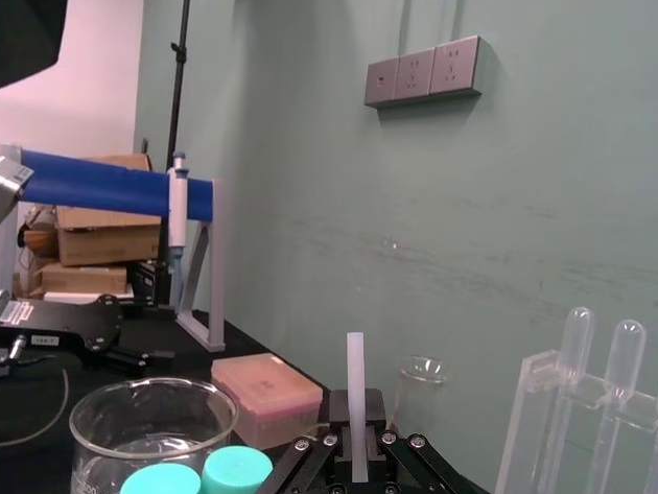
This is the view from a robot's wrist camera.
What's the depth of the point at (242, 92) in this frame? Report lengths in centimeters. 138.8 centimeters
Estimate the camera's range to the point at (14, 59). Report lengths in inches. 39.3 inches
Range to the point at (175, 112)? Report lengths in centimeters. 111.0 centimeters
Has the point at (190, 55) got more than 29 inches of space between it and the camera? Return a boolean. true
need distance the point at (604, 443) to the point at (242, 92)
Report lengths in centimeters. 140.2 centimeters
